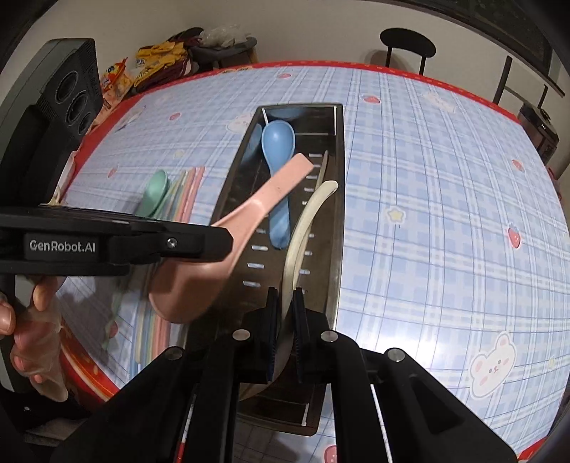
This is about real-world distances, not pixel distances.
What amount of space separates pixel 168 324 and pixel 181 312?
0.080 m

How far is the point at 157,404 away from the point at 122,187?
13.60 inches

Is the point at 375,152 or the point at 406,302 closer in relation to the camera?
the point at 406,302

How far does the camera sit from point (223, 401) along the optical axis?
4.7 cm

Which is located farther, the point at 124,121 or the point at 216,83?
the point at 124,121

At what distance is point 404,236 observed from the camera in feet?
0.554

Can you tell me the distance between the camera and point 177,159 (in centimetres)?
27.1

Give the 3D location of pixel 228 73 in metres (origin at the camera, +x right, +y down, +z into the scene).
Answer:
(-0.129, -0.385, 0.401)

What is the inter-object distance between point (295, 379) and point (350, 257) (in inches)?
4.09

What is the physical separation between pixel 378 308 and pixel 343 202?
83 millimetres

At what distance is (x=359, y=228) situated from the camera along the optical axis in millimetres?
180

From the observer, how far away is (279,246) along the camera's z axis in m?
0.180

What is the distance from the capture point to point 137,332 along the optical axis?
16.8 centimetres

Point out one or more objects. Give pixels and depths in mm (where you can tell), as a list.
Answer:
- blue spoon (280, 160)
- long steel utensil tray (338, 221): 140 mm
- green spoon (154, 192): 236 mm
- pink spoon (193, 286): 114 mm
- blue checked cloth (445, 213): 170 mm
- beige spoon (303, 228): 132 mm

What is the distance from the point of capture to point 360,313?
149mm

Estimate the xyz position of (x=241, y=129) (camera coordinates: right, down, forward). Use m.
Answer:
(-0.059, -0.149, 0.273)

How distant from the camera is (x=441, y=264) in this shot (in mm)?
151

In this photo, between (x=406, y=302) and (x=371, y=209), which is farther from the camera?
(x=371, y=209)
